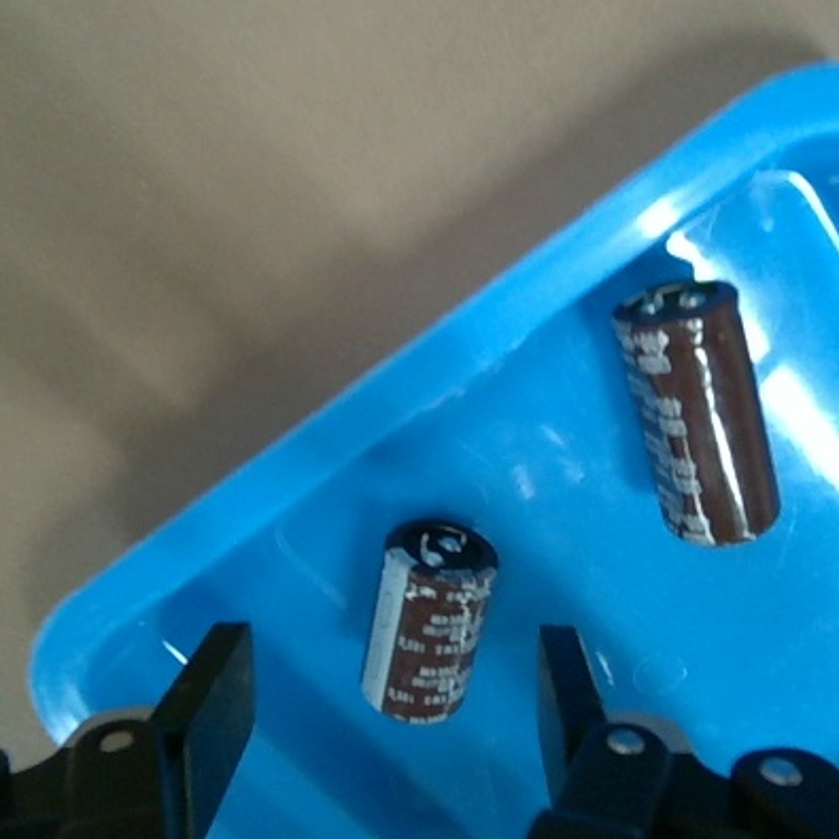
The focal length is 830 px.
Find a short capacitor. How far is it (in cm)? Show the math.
Pixel: (434, 621)
Endpoints: (410, 724), (448, 523)
Span in pixels = √((448 − 410)² + (724 − 523)²) = 205 px
True span ≈ 5.4 cm
Distance from the camera = focal length × true span ÷ span in pixels = 830 × 5.4 ÷ 205 = 21.9 cm
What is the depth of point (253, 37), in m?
0.188
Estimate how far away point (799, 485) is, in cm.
23.1
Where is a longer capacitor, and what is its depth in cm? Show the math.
Pixel: (697, 413)
Endpoints: (670, 286), (726, 543)
Span in pixels = √((726 − 670)² + (543 − 286)²) = 263 px
True span ≈ 6.5 cm
Distance from the camera = focal length × true span ÷ span in pixels = 830 × 6.5 ÷ 263 = 20.5 cm
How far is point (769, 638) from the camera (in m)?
0.249
